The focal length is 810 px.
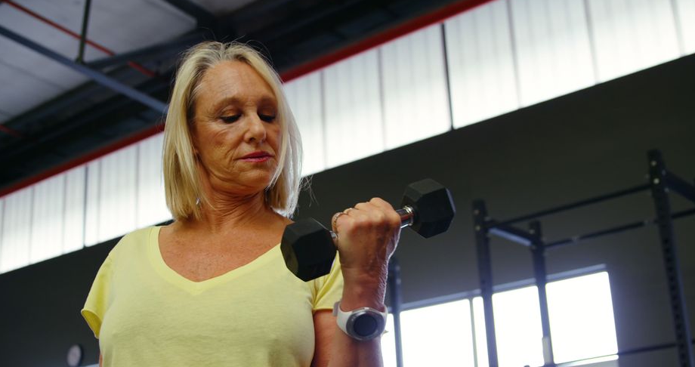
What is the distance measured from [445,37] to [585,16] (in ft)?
3.65

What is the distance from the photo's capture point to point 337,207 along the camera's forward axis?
6.40m

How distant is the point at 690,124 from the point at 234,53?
4190 millimetres

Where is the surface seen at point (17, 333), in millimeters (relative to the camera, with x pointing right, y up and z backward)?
(-3329, -1514, -8180)

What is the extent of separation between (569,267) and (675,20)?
1.69 m

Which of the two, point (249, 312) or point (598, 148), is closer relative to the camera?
point (249, 312)

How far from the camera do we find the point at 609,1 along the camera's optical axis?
541 centimetres

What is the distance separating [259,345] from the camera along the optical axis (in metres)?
1.06

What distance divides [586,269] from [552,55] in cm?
153

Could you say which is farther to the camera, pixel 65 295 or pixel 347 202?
pixel 65 295

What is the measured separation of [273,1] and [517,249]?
2998mm

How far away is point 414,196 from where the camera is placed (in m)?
1.07

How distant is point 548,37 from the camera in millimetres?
5625

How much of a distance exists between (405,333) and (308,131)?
1.97 metres

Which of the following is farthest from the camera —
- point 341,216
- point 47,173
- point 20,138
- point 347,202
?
point 20,138

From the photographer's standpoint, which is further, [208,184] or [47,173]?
[47,173]

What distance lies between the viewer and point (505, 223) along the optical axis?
4289mm

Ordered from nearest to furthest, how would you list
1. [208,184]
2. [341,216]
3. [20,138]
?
[341,216]
[208,184]
[20,138]

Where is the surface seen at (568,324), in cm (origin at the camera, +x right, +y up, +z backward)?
(140, -89, -510)

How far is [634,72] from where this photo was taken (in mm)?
5167

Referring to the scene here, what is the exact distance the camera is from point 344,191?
21.0ft

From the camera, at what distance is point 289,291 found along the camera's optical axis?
1106 mm

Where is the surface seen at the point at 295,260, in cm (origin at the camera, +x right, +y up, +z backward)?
(-6, -9, -95)
